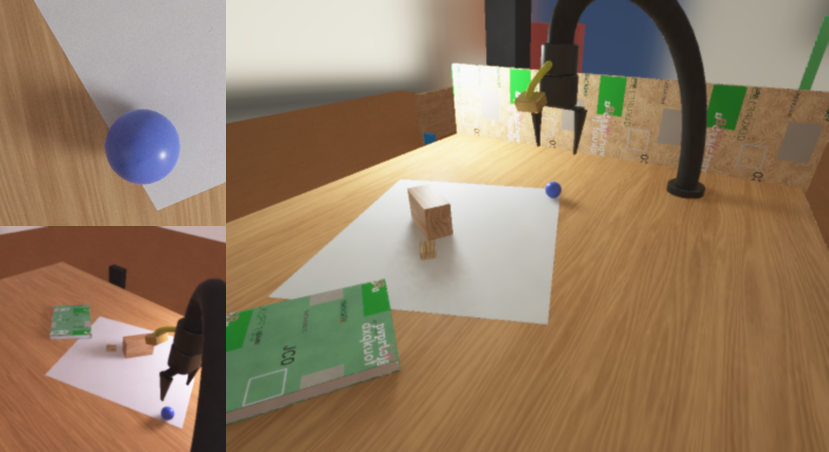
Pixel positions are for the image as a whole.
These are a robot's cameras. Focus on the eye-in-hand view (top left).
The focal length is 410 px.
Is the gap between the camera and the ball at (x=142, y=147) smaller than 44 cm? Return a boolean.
True
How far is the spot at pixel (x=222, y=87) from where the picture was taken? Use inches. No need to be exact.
9 in.
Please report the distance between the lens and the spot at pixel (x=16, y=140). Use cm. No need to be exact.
25 cm.
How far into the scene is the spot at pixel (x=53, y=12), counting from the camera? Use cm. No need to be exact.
22 cm.
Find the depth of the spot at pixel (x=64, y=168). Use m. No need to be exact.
0.25 m.
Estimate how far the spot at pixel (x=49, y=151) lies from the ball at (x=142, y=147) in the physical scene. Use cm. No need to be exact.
7 cm.
